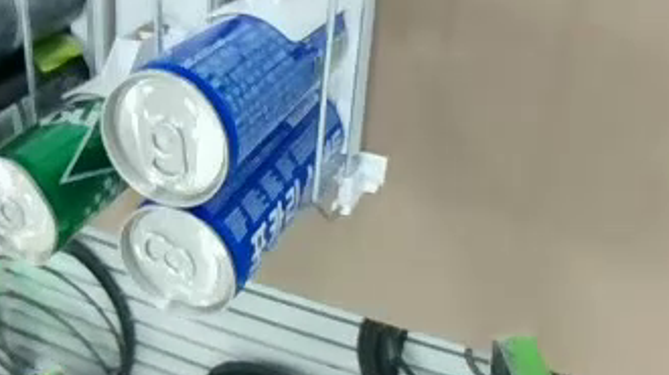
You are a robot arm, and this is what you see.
Q: For the blue Pocari Sweat can at column 191, row 114, is its width over 2 cm? True or false?
A: true
Q: What's the camera depth reading for the blue Pocari Sweat can at column 191, row 114? Tell me briefly.
A: Somewhere near 24.4 cm.
